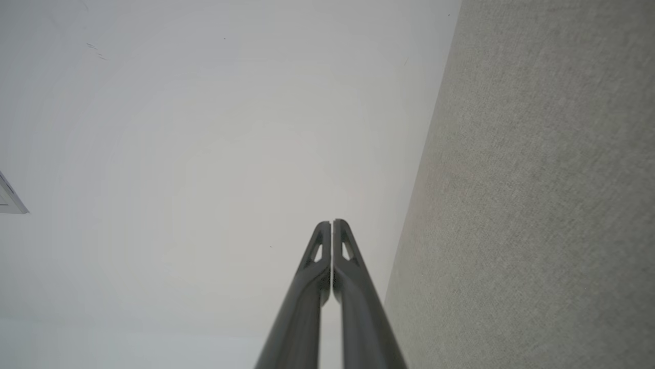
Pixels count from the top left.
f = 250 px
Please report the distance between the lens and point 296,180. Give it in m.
Somewhere near 0.598 m.

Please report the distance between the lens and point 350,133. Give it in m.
Somewhere near 0.570 m.

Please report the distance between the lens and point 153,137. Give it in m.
Somewhere near 0.543 m.

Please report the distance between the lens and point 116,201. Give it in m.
Somewhere near 0.610 m.

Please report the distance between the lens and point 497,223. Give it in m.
Somewhere near 0.204 m.

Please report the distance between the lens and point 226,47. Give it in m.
Somewhere near 0.472 m.

